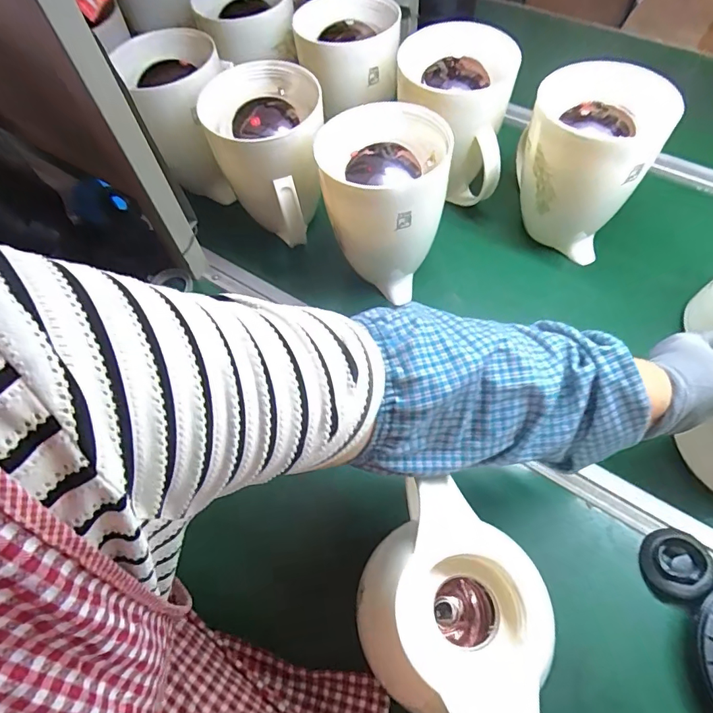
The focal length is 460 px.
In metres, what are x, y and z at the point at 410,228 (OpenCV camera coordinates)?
(0.061, -0.144, 0.513)

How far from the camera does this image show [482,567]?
28.5 centimetres

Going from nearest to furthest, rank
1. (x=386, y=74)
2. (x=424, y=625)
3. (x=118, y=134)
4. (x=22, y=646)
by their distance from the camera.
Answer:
(x=22, y=646) → (x=424, y=625) → (x=118, y=134) → (x=386, y=74)

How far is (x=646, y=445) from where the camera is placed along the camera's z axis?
0.500 meters

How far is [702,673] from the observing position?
0.406 m

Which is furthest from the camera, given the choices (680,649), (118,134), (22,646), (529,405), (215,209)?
(215,209)

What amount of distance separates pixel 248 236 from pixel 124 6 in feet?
1.215

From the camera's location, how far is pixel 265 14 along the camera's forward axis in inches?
23.30

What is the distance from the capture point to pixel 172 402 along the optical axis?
0.191 m

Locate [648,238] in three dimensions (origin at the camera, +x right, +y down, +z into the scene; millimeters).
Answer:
(426, -171, 664)

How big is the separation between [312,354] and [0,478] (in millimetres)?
141

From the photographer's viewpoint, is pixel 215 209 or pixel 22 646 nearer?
pixel 22 646

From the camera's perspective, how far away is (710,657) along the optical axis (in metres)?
0.406

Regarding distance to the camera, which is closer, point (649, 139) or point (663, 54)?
point (649, 139)

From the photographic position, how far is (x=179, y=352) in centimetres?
19.7

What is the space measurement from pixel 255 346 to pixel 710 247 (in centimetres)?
73.1

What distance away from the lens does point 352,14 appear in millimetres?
613

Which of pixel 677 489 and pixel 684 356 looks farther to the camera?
pixel 677 489

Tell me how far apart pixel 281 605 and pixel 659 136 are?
64.0 centimetres

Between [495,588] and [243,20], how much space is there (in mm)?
712

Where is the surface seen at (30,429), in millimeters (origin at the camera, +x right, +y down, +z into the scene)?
(-108, 24, 151)

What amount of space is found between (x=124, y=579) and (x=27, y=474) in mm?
84

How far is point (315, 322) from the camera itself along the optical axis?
268 mm
